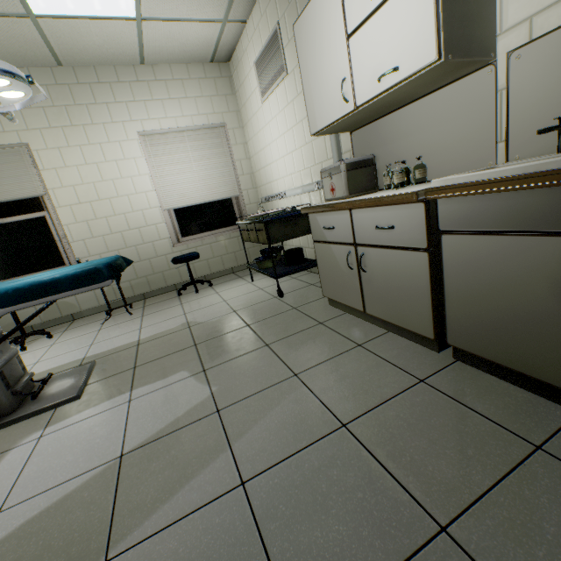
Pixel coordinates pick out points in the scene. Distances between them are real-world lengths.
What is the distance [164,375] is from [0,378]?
1.06 meters

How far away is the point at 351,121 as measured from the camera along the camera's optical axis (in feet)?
6.98

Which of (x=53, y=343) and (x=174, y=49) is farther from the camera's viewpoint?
(x=174, y=49)

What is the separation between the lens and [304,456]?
1192 mm

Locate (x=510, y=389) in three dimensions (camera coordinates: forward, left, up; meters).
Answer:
(1.30, -1.07, -0.51)

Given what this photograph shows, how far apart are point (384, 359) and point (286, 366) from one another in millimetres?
621

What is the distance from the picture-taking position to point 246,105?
4352mm

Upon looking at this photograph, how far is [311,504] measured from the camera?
3.28ft

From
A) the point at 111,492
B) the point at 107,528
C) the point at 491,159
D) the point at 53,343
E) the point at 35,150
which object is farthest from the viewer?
the point at 35,150

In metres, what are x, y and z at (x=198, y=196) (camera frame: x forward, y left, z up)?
(4.59, 1.34, 1.37)

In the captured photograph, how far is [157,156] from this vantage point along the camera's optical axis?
4266mm

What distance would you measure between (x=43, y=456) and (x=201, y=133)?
14.4 ft

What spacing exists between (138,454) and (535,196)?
203cm

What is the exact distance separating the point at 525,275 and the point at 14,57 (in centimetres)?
535

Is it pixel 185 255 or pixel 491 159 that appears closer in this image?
pixel 491 159

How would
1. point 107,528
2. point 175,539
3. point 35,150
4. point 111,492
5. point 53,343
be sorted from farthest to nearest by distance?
point 35,150 → point 53,343 → point 111,492 → point 107,528 → point 175,539

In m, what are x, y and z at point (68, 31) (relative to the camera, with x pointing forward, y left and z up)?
(3.09, 2.33, 2.75)

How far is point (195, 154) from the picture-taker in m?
4.47

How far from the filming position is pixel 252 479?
1.14m

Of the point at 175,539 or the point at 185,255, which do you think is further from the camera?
the point at 185,255

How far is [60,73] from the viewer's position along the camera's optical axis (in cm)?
370

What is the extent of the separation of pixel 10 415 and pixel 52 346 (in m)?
1.55

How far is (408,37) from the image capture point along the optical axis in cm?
140
